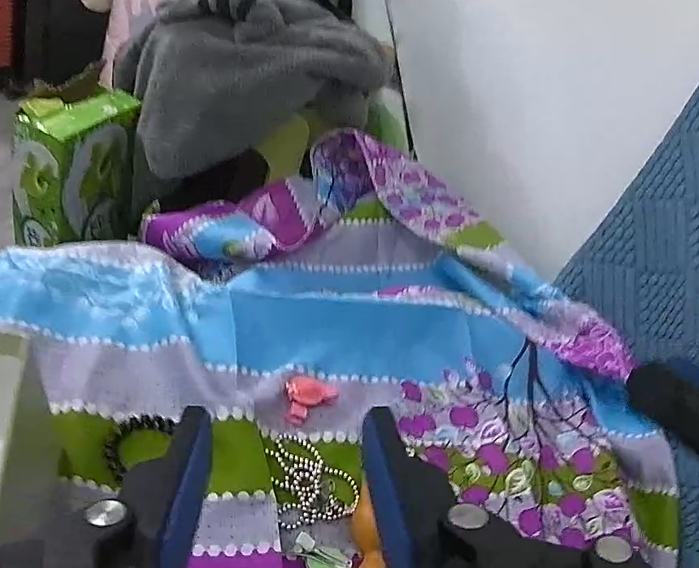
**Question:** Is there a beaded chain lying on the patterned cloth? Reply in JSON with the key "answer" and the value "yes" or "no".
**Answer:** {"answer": "yes"}

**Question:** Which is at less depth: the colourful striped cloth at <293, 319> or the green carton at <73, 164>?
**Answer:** The colourful striped cloth.

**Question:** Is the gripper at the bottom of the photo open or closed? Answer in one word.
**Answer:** Open

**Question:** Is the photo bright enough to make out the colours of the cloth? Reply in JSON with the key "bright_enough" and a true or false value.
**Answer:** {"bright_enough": true}

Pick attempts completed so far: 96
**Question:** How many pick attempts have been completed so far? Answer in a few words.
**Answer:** 96 pick attempts

